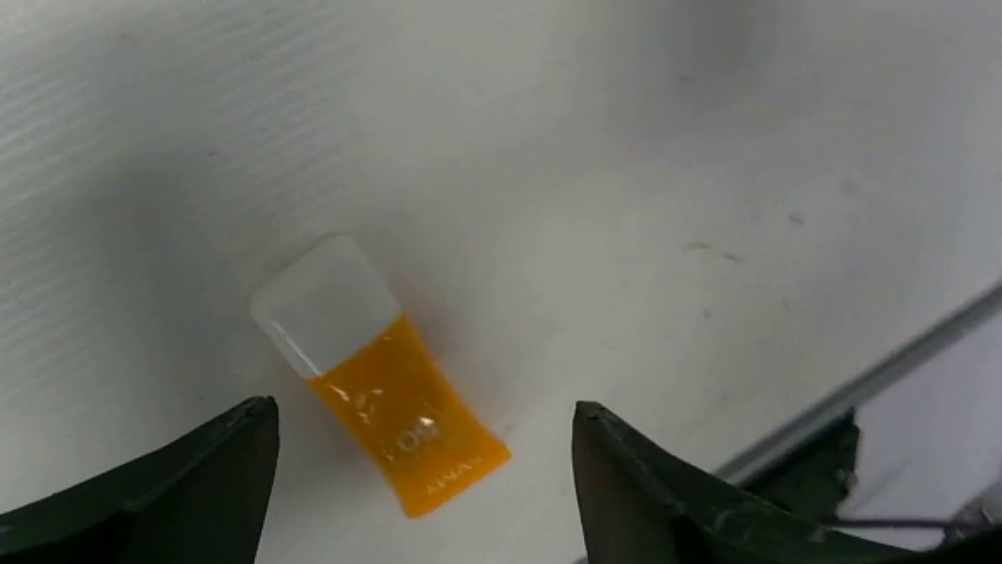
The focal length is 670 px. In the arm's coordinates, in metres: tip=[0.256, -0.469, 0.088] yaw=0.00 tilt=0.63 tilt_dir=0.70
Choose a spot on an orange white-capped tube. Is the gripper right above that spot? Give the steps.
Orange white-capped tube: at (328, 311)
Going straight down, the gripper lands at: (338, 321)
Offset right in the picture ≈ -0.002 m
Offset up in the picture ≈ 0.002 m
Picture right, in the arm's axes = (cos(yaw), sin(yaw)) = (cos(0.00), sin(0.00)) = (1.000, 0.000)
Picture up, in the arm's axes = (-sin(yaw), cos(yaw)) = (0.000, 1.000)
Move = offset right * picture right + offset up * picture up = -0.002 * (1.000, 0.000) + 0.002 * (0.000, 1.000) = (-0.002, 0.002) m
Target = tip + move = (0.256, -0.469) + (-0.002, 0.002) = (0.254, -0.467) m
Length of the move = sqrt((-0.002)^2 + 0.002^2) = 0.003 m
Lined up (within 0.02 m)? 0.003 < 0.02, so yes
